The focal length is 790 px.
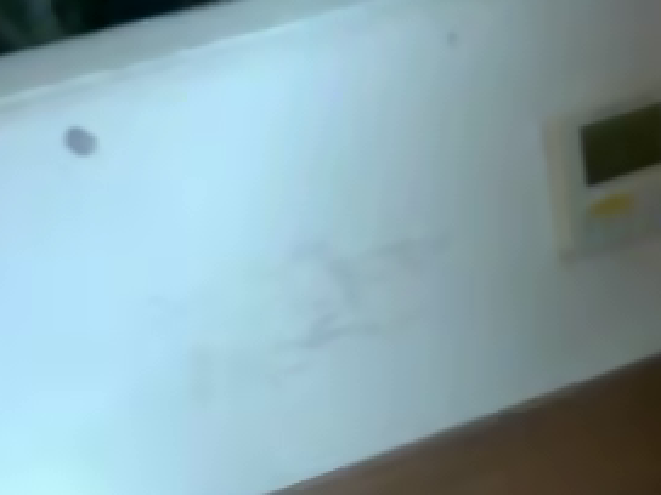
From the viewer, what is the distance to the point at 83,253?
1.950 feet

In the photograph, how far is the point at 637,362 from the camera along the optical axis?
720 mm

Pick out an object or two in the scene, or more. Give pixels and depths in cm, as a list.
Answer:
- white wall (251, 331): 63.8 cm
- small panel (623, 163): 64.4 cm

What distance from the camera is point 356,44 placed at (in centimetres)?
58.5

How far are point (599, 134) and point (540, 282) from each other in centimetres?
13.5

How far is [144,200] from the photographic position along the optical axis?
591 mm

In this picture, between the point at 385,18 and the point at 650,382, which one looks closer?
the point at 385,18

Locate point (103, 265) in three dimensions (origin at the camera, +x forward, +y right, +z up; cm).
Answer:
(59.9, -16.4, -1.5)

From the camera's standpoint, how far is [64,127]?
56.7 cm

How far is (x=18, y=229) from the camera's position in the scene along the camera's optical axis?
0.58 m

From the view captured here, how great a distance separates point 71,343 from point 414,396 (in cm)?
28.4

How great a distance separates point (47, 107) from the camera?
1.843ft

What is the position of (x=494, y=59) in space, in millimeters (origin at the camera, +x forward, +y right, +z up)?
(605, 127, 144)

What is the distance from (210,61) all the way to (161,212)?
4.48 inches

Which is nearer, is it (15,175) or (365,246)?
(15,175)

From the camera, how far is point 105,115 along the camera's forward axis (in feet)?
1.87

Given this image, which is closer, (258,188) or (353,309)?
(258,188)

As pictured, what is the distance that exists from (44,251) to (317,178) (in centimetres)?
20.3
